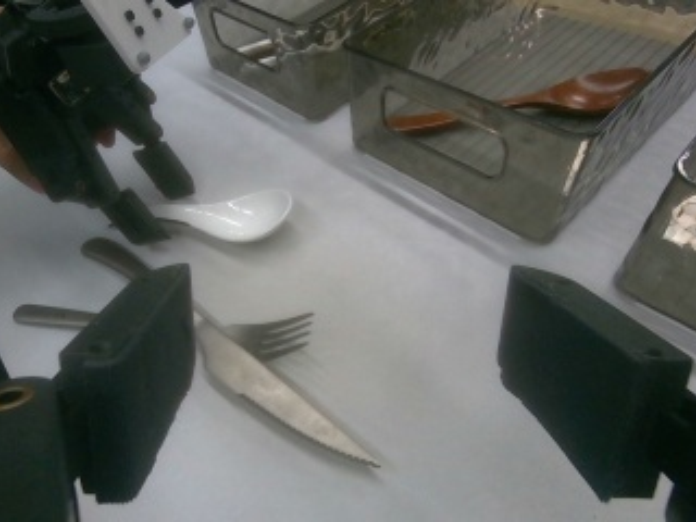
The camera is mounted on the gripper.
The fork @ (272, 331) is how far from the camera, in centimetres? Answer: Approx. 25.0 centimetres.
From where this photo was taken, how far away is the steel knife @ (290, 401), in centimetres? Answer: Approx. 22.3 centimetres.
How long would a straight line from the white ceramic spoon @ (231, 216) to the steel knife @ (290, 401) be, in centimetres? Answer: Approx. 12.6 centimetres.
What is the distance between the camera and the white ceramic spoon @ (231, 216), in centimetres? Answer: Approx. 29.2 centimetres.
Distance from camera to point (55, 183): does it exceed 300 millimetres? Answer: No.
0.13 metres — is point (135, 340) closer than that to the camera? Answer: Yes.
